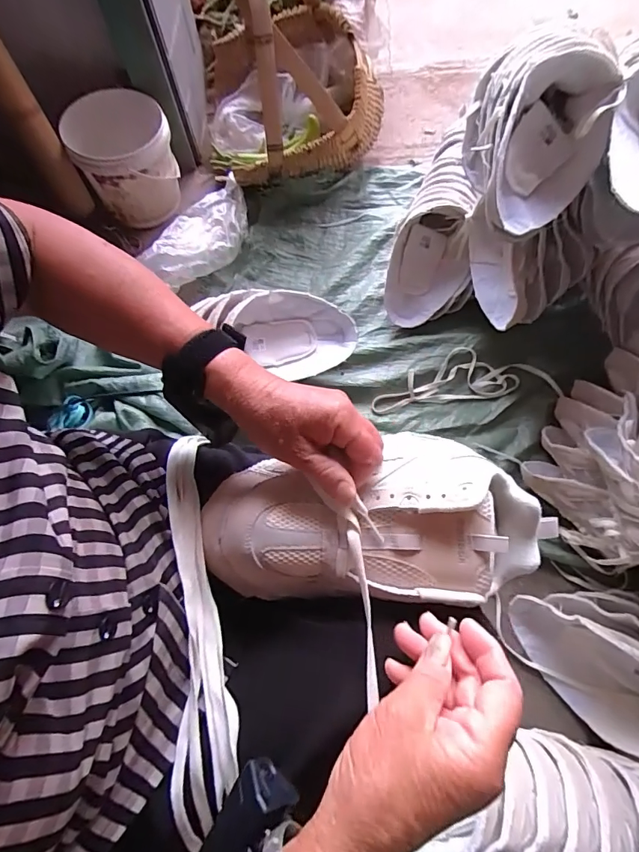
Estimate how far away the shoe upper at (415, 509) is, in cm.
33.8
